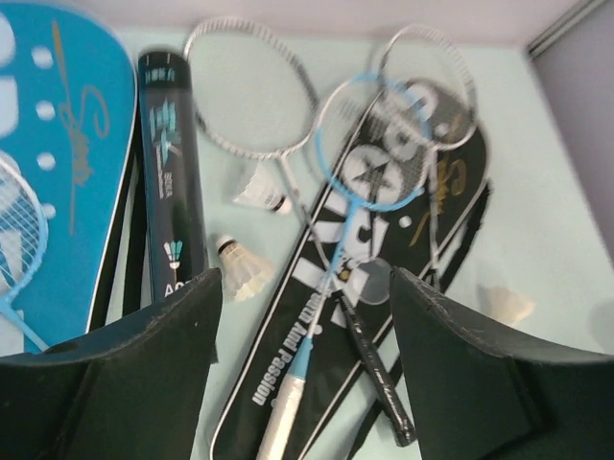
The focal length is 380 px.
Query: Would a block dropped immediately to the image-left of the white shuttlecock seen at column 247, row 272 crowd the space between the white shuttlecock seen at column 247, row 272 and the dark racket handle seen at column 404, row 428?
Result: no
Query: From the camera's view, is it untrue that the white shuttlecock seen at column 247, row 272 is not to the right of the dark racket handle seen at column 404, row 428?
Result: no
